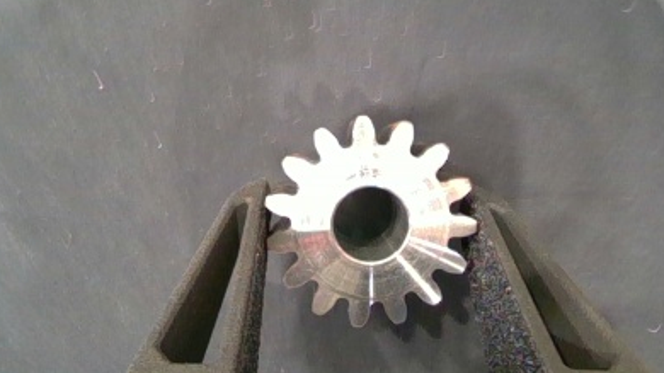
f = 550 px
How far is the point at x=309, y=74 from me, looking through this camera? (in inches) Close to 5.7 inches.
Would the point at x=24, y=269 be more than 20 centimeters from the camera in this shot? No.
